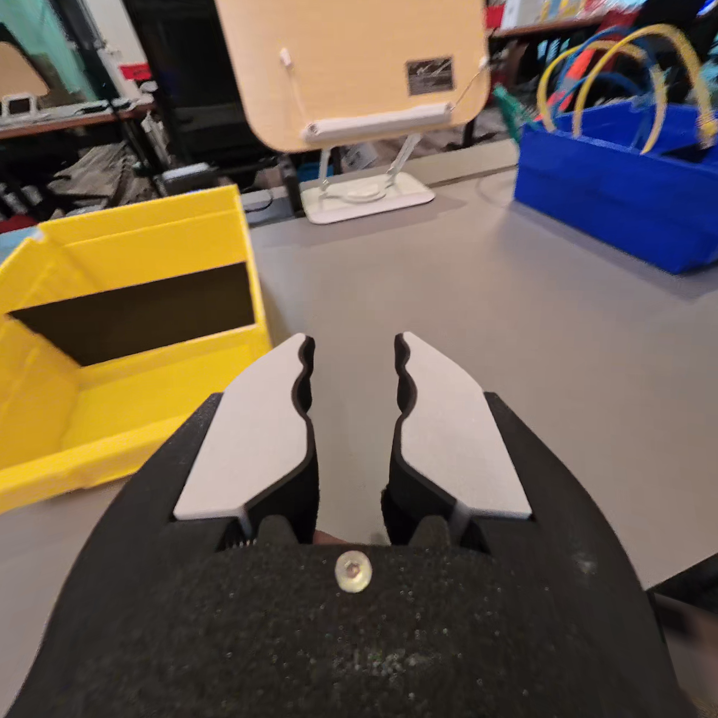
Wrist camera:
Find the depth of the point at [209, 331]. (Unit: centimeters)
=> 32.7cm
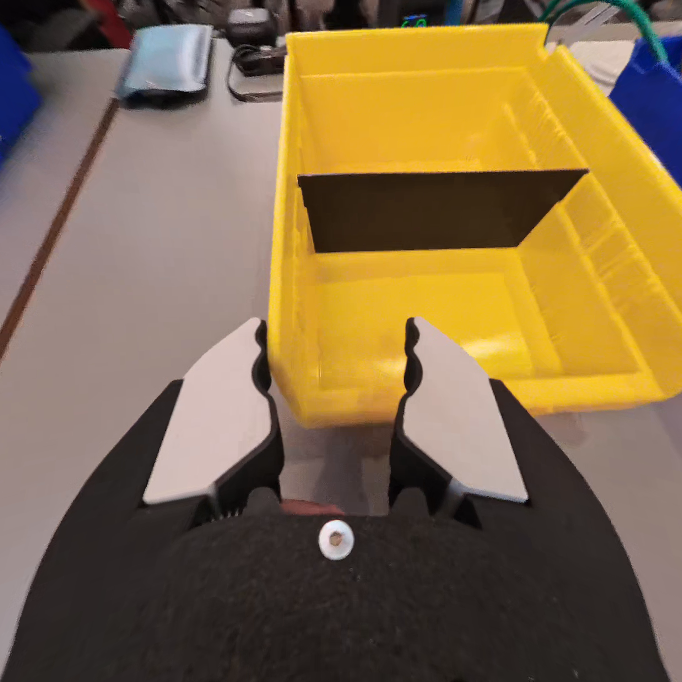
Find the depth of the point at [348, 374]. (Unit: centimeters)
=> 21.5cm
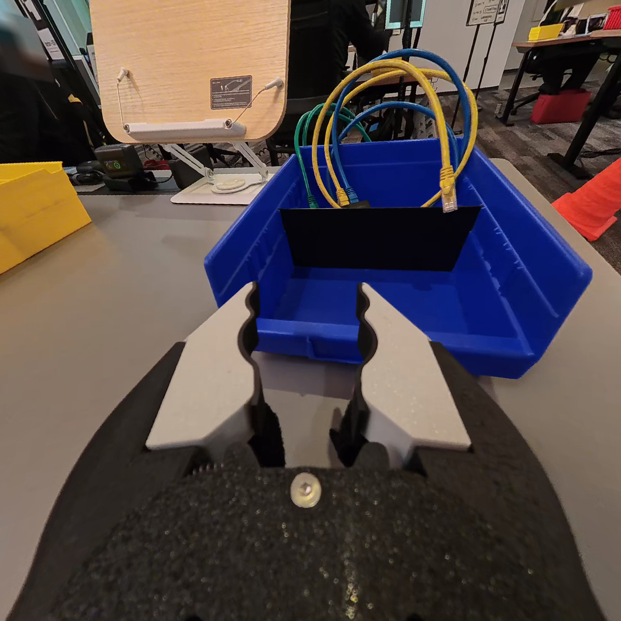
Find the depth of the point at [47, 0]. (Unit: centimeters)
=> 398.3cm
